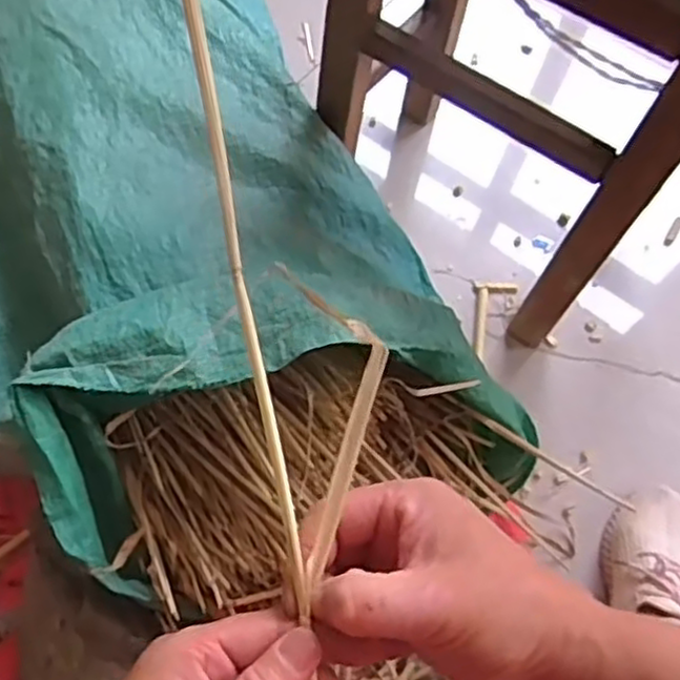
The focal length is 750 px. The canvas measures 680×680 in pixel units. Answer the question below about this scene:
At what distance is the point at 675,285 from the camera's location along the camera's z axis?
93.8 cm

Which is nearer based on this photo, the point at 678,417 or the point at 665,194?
the point at 678,417

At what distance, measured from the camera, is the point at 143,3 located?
77.8cm

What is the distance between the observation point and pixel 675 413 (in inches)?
34.28

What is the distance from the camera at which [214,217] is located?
652 millimetres

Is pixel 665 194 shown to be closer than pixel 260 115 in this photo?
No

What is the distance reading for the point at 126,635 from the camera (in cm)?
59.2

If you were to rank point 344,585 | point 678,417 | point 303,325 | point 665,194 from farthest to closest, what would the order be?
1. point 665,194
2. point 678,417
3. point 303,325
4. point 344,585

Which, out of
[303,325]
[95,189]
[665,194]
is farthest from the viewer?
[665,194]

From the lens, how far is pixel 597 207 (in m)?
0.664

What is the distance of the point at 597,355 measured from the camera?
893 millimetres

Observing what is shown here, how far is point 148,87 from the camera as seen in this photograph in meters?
0.703

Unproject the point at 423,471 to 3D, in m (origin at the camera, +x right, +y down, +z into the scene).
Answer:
(0.070, 0.114, 0.658)

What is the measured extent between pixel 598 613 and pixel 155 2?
29.08 inches

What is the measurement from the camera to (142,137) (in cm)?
68.1

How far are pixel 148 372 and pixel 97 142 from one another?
0.837ft

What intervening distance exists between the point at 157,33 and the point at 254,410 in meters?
0.438

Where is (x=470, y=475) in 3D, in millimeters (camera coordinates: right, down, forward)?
(109, 116, 651)

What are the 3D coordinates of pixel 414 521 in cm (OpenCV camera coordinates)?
(2.8, 7.0, 29.3)

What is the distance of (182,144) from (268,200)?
3.82 inches

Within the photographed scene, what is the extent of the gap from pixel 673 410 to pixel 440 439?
1.161ft

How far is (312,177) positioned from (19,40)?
1.043 ft

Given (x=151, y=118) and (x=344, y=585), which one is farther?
(x=151, y=118)
